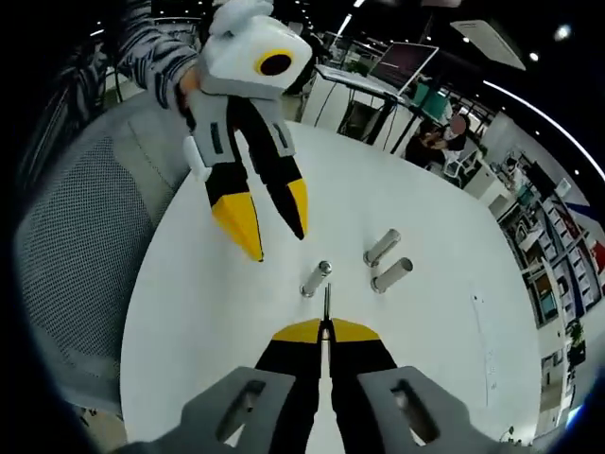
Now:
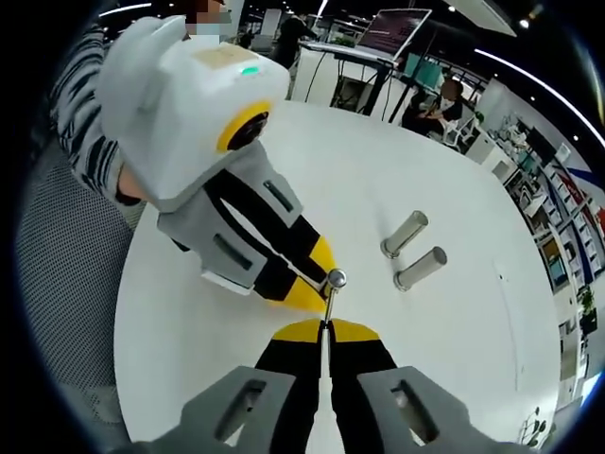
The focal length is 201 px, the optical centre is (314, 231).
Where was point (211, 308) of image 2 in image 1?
[223, 285]
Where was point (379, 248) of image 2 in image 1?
[362, 258]
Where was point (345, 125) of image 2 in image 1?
[347, 152]
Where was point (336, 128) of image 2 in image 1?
[338, 154]
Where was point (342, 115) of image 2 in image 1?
[346, 142]
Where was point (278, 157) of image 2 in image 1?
hidden
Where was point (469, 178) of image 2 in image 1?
[457, 208]
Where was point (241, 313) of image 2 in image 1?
[247, 291]
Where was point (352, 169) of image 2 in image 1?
[347, 192]
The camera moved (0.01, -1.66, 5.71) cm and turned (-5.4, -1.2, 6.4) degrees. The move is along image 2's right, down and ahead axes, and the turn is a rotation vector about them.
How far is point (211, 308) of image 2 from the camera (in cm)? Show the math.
Same point in image 1: (223, 285)
Lens distortion: too large to triangulate
Depth by eye: about 14.7 cm
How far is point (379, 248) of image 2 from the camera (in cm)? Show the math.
Same point in image 1: (362, 258)
Lens distortion: small
Without the rotation = (362, 258) rotated by (5.4, 1.2, -6.4) degrees = (368, 233)
Parallax in y = 233 - 248 = -15 px
Pixels from centre = 233 - 231 = 2 px
Depth = (focal length * move down - pixels from centre * move ahead) / parallax = (201 * (-1.66) - 2 * 5.71) / (-15) = (-333.66 - 11.42) / (-15) = -345.08 / (-15) = 23.0 cm
